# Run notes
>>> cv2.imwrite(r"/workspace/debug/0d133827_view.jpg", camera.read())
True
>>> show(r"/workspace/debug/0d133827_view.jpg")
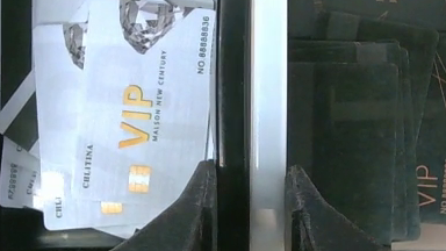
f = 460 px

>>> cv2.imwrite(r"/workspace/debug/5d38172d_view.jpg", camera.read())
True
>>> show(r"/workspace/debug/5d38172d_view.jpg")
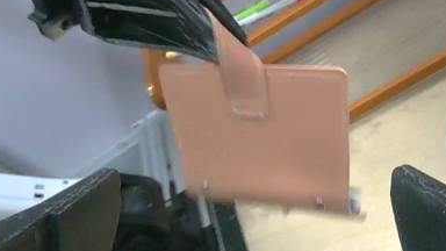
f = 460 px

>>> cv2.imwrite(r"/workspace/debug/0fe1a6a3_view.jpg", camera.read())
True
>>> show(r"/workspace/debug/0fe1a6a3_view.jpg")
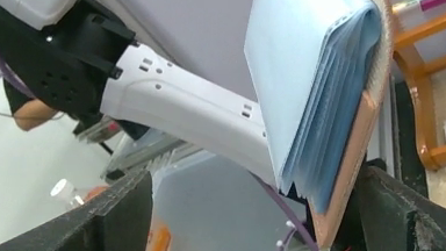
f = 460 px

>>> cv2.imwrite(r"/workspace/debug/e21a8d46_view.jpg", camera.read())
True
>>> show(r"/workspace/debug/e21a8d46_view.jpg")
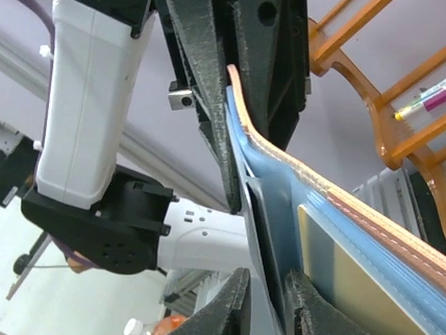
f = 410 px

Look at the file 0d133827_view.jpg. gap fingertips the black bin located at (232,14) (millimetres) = 51
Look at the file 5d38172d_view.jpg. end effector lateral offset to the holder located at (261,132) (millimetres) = right: 4
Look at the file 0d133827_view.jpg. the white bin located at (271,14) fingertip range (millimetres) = 51
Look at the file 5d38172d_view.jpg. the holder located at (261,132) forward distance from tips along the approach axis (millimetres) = 67
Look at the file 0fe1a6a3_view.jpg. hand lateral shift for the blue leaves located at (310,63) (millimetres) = right: 15
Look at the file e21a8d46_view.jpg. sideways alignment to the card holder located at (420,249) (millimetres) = right: 36
